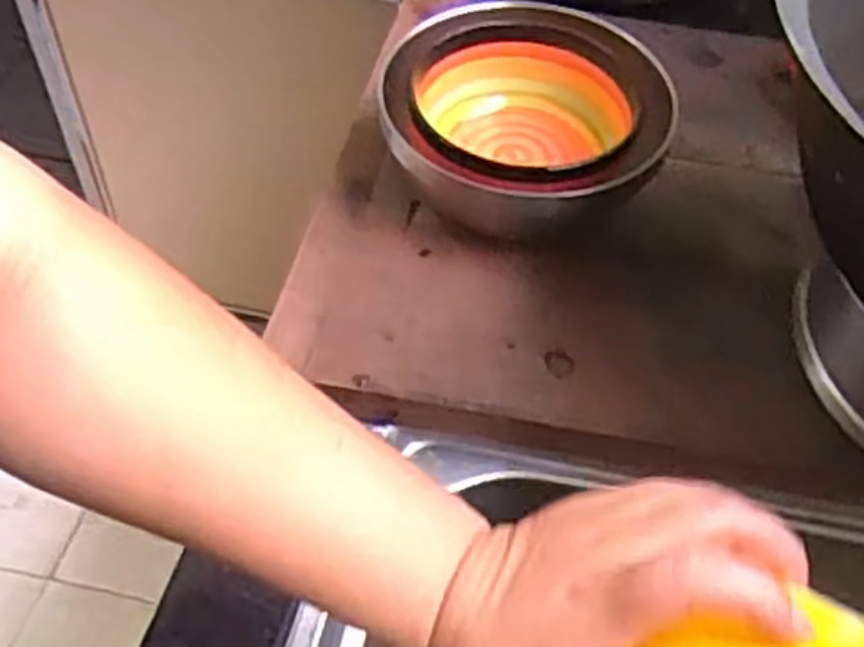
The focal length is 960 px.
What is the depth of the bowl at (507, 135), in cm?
59.8
